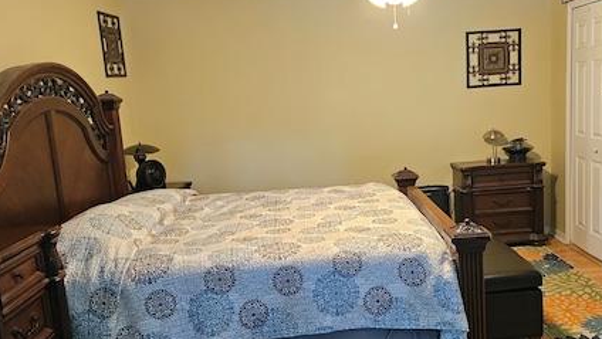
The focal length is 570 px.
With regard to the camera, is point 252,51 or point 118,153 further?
point 252,51

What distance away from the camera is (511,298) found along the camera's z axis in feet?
9.51

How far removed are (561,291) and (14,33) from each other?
3.71 m

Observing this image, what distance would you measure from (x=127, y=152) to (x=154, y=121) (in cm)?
72

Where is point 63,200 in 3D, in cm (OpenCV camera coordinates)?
(-130, 18, 330)

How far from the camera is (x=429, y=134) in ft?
17.0

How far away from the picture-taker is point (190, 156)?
5.31 meters

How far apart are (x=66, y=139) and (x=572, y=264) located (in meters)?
3.66

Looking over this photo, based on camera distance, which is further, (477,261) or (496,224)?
(496,224)

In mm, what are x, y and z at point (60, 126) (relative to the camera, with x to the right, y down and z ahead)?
(-1335, -234, 3356)

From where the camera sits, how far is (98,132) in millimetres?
3873

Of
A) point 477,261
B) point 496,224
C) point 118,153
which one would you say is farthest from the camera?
point 496,224

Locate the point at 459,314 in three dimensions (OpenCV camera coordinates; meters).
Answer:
(0.69, 0.63, 2.42)

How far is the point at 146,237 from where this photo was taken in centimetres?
299

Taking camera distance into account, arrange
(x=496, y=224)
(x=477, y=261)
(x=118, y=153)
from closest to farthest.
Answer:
(x=477, y=261), (x=118, y=153), (x=496, y=224)

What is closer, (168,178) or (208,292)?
(208,292)

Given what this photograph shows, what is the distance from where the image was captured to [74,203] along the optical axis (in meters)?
3.43

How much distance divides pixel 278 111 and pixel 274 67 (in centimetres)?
39

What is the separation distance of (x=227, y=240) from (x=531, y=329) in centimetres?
167

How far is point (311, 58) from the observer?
202 inches

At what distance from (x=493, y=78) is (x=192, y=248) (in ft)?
11.4

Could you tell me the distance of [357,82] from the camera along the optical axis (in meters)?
5.15

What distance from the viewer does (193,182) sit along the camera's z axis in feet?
17.5
